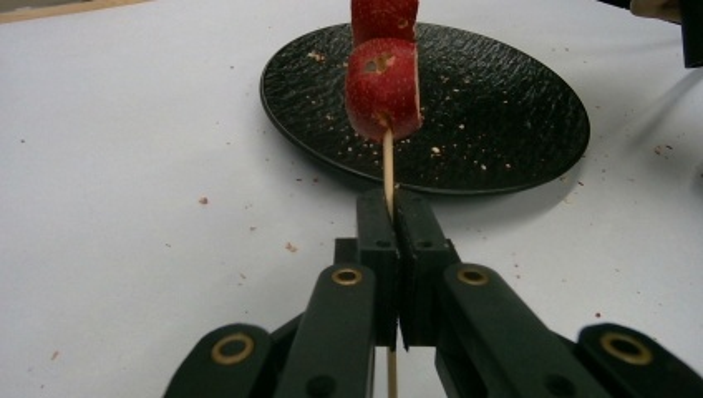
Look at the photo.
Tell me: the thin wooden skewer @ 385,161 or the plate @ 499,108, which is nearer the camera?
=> The thin wooden skewer sits closer.
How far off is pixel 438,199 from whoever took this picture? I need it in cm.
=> The depth is 19.5 cm.
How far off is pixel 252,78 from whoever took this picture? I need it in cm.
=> Approximately 27.1 cm.
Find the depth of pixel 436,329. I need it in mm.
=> It's about 77 mm away.
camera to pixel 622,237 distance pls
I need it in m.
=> 0.184 m.
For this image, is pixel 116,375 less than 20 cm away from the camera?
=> yes
